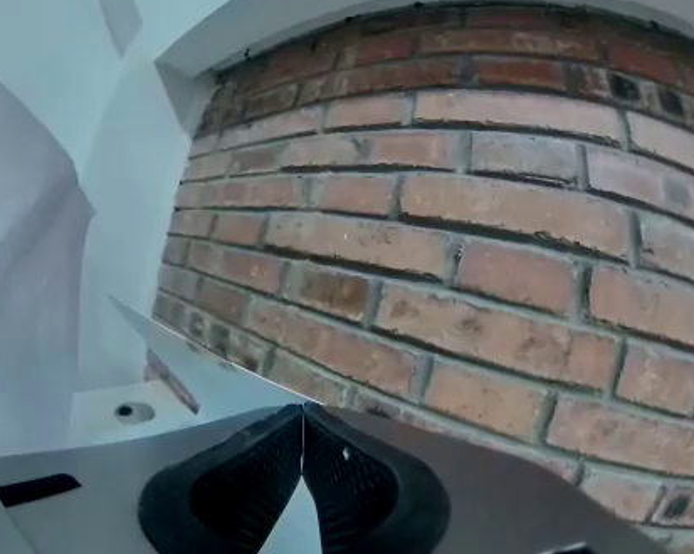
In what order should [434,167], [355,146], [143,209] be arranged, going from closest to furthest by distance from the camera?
[434,167] < [355,146] < [143,209]

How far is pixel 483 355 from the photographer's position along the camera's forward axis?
0.220 metres

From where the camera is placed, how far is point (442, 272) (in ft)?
0.803

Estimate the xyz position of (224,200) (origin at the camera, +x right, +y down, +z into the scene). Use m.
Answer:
(-0.204, -0.132, 0.387)

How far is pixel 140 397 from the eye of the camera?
0.329 m

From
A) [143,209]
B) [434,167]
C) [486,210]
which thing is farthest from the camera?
[143,209]

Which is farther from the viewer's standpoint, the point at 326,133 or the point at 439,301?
the point at 326,133

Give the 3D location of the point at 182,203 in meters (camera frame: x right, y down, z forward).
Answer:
(-0.335, -0.157, 0.446)

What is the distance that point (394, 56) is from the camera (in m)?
0.292

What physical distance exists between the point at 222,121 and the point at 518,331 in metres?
0.580

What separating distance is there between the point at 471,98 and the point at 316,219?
0.758ft

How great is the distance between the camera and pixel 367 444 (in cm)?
7.4

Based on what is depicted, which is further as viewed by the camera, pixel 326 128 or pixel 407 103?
pixel 326 128

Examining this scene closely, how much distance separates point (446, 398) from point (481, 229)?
0.532ft

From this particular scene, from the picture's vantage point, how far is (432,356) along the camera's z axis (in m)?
0.237

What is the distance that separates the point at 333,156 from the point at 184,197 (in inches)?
13.70

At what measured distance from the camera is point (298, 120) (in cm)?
34.4

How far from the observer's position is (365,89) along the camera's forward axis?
304 millimetres

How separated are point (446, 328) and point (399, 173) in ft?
0.555

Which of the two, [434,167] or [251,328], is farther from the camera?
[251,328]

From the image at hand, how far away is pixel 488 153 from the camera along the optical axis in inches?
9.40

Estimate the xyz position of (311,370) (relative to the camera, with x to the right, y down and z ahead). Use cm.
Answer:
(-3.9, 10.9, 28.3)

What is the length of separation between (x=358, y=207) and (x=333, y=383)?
0.201 meters
